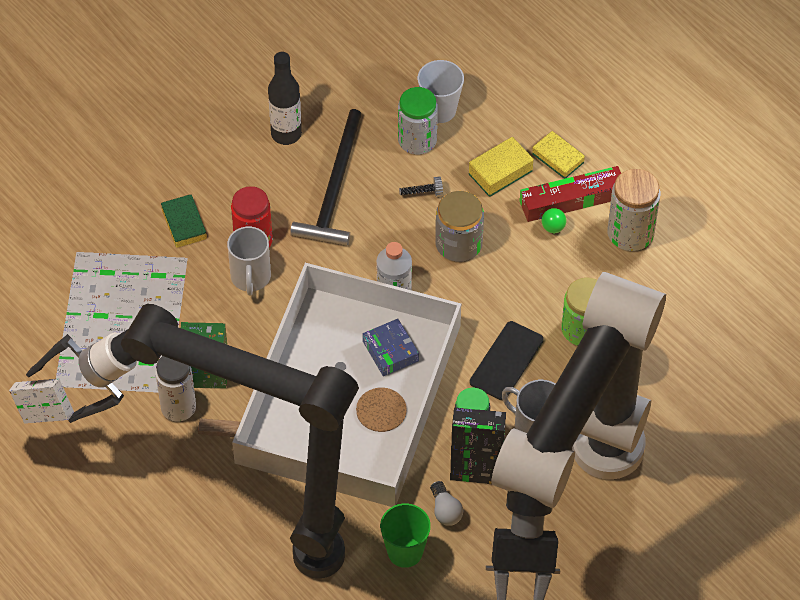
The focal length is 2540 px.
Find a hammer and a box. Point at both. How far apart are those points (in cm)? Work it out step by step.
Hammer: at (332, 191), depth ≈ 482.3 cm
Box: at (390, 347), depth ≈ 462.3 cm
Difference in the image plane ≈ 31.3 cm
Depth difference = 482.3 - 462.3 = 20.0 cm
Distance = √(difference in the image plane² + depth difference²) = √(31.3² + 20.0²) = 37.1 cm
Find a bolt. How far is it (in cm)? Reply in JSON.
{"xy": [425, 188], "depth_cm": 483.0}
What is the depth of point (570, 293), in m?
4.59
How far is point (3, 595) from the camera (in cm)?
438.4
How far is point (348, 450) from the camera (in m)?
4.54
